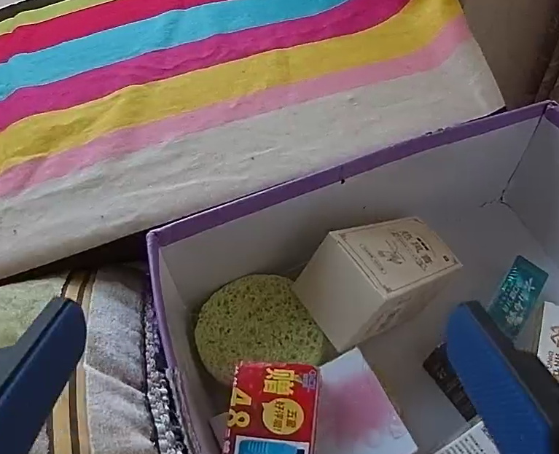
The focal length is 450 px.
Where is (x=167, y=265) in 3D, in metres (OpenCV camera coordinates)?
(-0.061, 0.022, 0.240)

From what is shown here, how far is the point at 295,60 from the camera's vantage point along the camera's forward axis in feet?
1.045

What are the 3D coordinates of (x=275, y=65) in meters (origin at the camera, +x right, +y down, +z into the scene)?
(-0.003, -0.118, 0.314)

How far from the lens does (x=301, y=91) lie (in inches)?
11.66

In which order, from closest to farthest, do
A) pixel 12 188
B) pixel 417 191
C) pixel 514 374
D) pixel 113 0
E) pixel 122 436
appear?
1. pixel 514 374
2. pixel 122 436
3. pixel 12 188
4. pixel 417 191
5. pixel 113 0

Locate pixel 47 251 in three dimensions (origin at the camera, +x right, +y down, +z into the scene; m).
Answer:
(-0.124, 0.016, 0.219)

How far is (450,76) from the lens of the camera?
306mm

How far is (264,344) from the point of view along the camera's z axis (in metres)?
0.262

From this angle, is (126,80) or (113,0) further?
(113,0)

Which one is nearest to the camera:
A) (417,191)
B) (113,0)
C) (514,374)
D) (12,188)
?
(514,374)

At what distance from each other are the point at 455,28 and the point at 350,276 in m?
0.222

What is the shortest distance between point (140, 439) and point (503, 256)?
0.995ft

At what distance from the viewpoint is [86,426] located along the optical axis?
14.6 centimetres

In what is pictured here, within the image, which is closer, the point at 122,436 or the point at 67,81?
the point at 122,436

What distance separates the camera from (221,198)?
0.790 feet

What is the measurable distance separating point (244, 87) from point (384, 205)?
0.410ft

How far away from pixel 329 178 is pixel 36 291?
6.61 inches

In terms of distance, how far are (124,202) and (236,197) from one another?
0.063 meters

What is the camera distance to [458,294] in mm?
320

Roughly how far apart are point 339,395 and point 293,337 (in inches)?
2.17

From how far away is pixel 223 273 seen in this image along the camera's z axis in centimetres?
27.6

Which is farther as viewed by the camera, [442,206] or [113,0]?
[113,0]

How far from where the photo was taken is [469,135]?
0.888 feet
